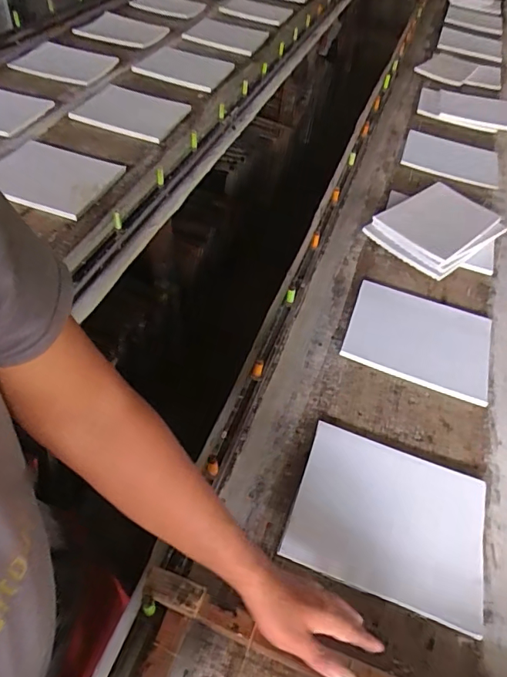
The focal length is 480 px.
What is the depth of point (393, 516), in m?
0.698
